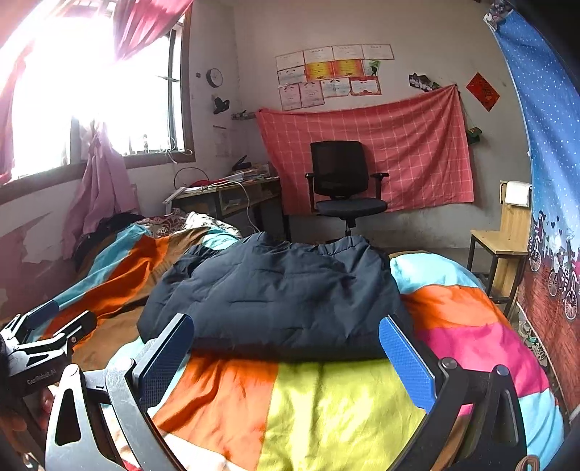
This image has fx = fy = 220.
Relative to the camera, the spot at <286, 84> sits at a depth of 1.67m.
The spot at <308, 279> sits 0.36m from the camera.
In camera coordinates, the spot at <367, 203> has a depth of 1.44m.
Depth-wise, of the spot at <249, 118> and the spot at <272, 313>, the nearer is the spot at <272, 313>.
Seen from the camera, the spot at <417, 212> lies at a depth of 1.72m.
As far as I can tell, the spot at <245, 148> is 1.94m from the camera.
